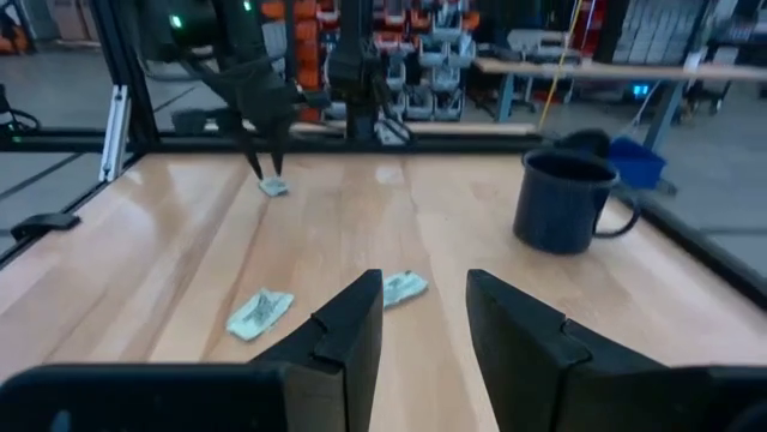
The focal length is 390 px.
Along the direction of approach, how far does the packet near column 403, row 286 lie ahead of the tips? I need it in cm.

22.6

